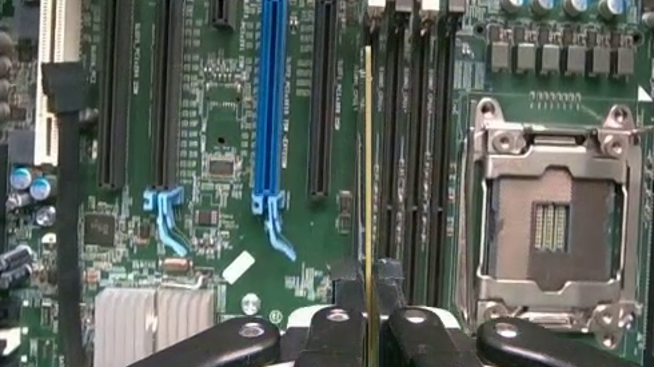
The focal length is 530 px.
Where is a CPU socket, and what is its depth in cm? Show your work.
Pixel: (553, 218)
Edges: (477, 221), (638, 223)
Span in pixels = √((638 − 477)² + (223 − 221)²) = 161 px
True span ≈ 6.9 cm
Depth = focal length × true span ÷ span in pixels = 530 × 6.9 ÷ 161 = 22.7 cm
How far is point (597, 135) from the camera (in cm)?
21.4
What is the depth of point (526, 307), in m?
0.215
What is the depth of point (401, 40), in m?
0.211
